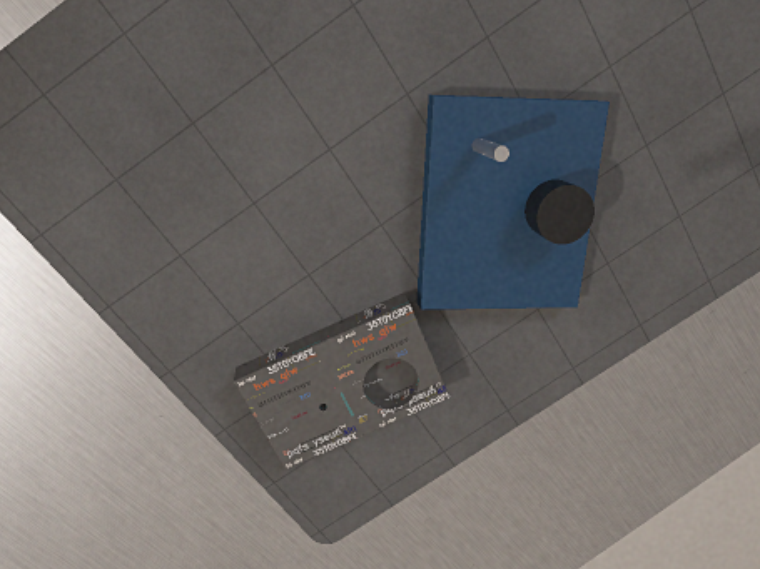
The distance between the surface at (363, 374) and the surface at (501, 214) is 11 cm.
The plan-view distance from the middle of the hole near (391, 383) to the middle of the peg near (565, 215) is 12 cm.
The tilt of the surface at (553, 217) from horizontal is 0 deg.
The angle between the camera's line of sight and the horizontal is 71 deg.
